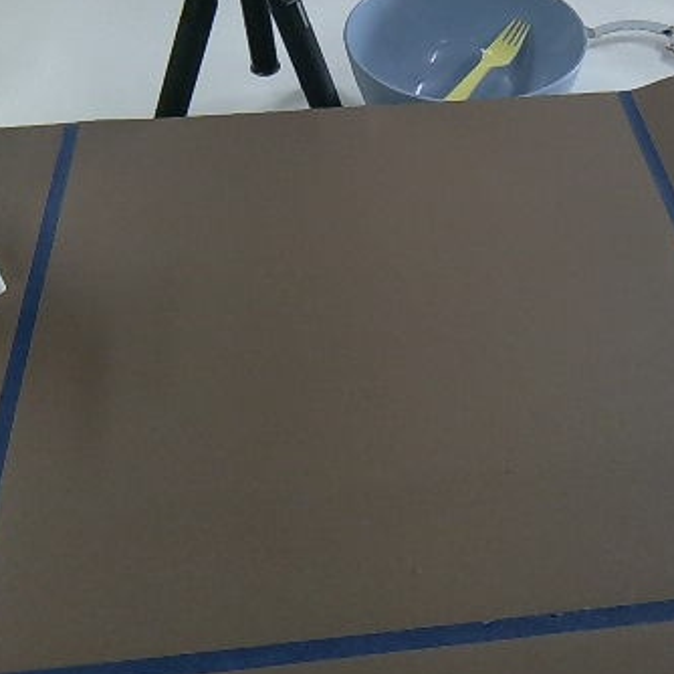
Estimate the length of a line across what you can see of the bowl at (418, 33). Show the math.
True size ≈ 19.3 cm
Opposite edges: (346, 41), (584, 29)
Size in pixels = sqrt((584 - 346)^2 + (41 - 29)^2) = 238 px
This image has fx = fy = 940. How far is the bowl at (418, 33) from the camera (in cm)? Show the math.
Distance from the camera = focal length * true size / size in pixels = 940 * 19.3 / 238 = 76.2 cm
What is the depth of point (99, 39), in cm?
91.0
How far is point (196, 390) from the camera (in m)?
0.506
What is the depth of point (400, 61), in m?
0.804
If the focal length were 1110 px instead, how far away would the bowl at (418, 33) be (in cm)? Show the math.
Distance from the camera = focal length * true size / size in pixels = 1110 * 19.3 / 238 = 90.0 cm
